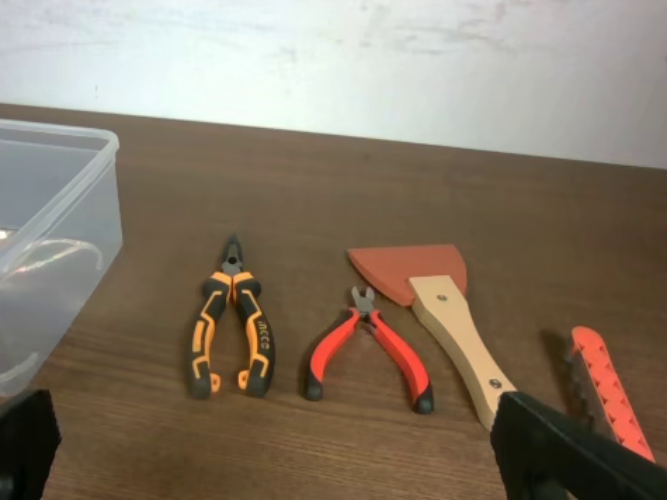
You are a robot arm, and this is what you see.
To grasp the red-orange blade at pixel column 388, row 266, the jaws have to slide right.
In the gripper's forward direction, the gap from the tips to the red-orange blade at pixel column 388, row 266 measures 26.1 centimetres.
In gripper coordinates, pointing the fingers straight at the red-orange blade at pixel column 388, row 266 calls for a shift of 9.5 centimetres to the right and 9.9 centimetres down.
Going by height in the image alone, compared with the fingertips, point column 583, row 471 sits lower.
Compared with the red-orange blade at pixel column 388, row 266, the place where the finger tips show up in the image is lower.
